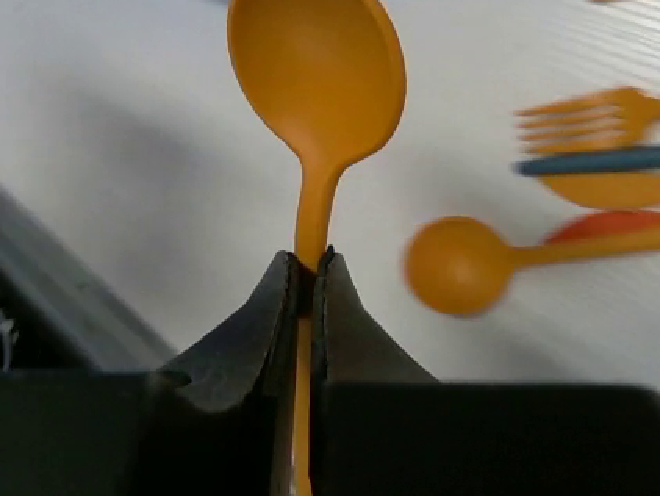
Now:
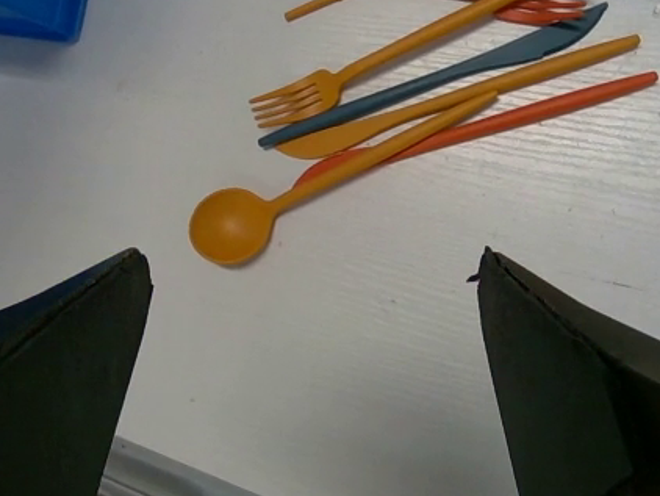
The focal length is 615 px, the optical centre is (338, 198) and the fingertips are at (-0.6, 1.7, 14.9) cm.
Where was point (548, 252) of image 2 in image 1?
out of view
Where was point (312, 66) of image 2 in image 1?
[617, 77]
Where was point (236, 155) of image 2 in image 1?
[481, 173]
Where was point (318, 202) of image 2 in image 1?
[586, 266]
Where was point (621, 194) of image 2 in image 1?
out of view
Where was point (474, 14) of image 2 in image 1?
out of view
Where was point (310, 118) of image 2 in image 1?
[598, 151]
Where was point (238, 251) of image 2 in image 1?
[460, 300]
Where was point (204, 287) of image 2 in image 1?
[406, 323]
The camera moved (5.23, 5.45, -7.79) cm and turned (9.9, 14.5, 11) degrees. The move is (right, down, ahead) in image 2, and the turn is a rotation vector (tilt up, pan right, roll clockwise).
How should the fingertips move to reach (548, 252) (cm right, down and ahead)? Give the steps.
Match in image 1: out of view, so can't triangulate
Depth by eye ≈ 29.0 cm
Right of the camera = (x - centre x) · depth / focal length = (548 - 338) · 29.0 / 615 = 9.9 cm
Down from the camera = (y - centre y) · depth / focal length = (252 - 198) · 29.0 / 615 = 2.5 cm
From the fingertips = (right, down, depth) - fingertips = (9.9, 2.5, 29.0) - (-0.6, 1.7, 14.9) = (10.5, 0.8, 14.1) cm
Would the fingertips close on that exact spot? no
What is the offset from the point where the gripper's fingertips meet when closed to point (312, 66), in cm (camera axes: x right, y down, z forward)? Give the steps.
Match in image 1: (617, 77)
Lens distortion: small
With the camera's turn undone = (617, 77) rotated by (-9.9, -14.5, -11) degrees = (427, 157)
Shift in x = 427 - 312 = 115 px
Pixels from centre = 427 - 338 = 89 px
Depth = (focal length · move right - pixels from centre · move ahead) / shift = (615 · 5.23 - 89 · (-7.79)) / 115 = (3216.45 - (-693.31)) / 115 = 3909.76 / 115 = 34.0 cm
Right of the camera = (x - centre x) · depth / focal length = (312 - 338) · 34.0 / 615 = -1.4 cm
Down from the camera = (y - centre y) · depth / focal length = (66 - 198) · 34.0 / 615 = -7.3 cm
From the fingertips = (right, down, depth) - fingertips = (-1.4, -7.3, 34.0) - (-0.6, 1.7, 14.9) = (-0.8, -9.0, 19.1) cm
Would the fingertips close on that exact spot? no
